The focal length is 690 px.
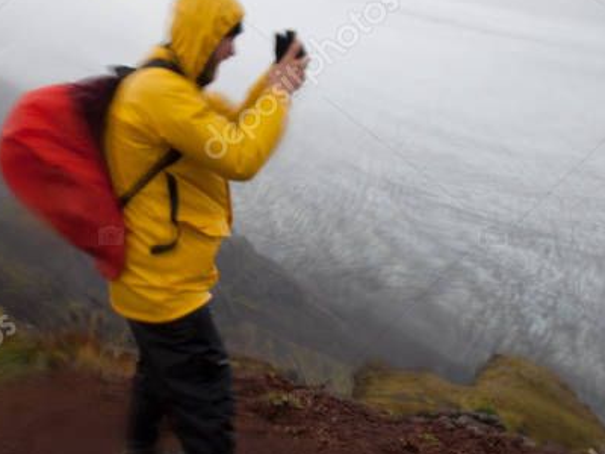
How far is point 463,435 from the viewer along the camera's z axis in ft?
20.2

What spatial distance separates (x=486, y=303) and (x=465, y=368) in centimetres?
385

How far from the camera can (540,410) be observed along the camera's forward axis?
1063 centimetres

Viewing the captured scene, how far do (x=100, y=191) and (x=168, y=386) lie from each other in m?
1.13

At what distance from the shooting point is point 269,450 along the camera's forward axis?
5454 millimetres

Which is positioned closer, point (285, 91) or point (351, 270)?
point (285, 91)

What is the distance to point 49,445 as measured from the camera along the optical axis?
17.1ft

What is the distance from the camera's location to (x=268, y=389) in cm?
642

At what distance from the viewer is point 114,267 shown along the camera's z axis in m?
3.42

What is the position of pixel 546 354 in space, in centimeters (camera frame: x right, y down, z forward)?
(1007, 522, 3144)

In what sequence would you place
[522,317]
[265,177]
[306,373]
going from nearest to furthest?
[306,373] < [522,317] < [265,177]

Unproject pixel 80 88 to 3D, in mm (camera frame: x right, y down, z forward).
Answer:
(-1143, -711, 3372)

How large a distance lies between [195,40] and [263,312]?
106 ft

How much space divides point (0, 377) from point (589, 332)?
30.1m

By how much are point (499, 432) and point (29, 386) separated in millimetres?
4115

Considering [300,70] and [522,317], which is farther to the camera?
[522,317]

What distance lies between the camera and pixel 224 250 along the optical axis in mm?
36980

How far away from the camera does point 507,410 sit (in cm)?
1007

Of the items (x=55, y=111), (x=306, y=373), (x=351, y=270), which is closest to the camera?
(x=55, y=111)

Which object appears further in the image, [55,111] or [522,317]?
[522,317]

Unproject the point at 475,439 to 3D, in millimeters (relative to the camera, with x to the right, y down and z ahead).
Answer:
(1371, 1709, 6105)

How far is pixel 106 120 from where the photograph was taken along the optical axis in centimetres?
333

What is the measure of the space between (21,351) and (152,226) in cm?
364
